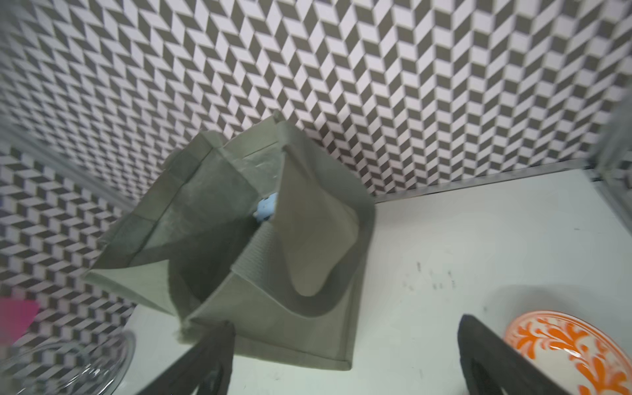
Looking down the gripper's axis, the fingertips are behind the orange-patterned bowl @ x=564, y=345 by 109 mm.
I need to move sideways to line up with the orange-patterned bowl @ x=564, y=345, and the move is 299 mm right.
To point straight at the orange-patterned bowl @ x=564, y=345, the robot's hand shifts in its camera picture down.
